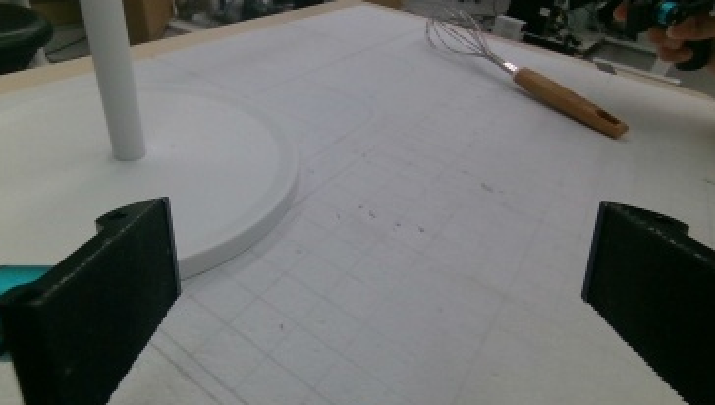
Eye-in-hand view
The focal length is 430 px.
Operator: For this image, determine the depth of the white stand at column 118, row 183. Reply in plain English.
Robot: Around 9.0 in.
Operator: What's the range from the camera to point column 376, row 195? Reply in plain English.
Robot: About 10.8 in.
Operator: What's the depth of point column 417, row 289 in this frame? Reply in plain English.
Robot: Maybe 8.5 in.
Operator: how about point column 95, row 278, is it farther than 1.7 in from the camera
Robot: Yes
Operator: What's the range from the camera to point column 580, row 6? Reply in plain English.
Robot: I'd estimate 16.4 in.
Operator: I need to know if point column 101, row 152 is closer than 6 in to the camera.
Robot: No
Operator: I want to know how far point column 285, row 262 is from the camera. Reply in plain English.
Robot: Depth: 8.5 in.
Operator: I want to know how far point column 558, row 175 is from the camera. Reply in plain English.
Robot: Depth: 13.0 in.
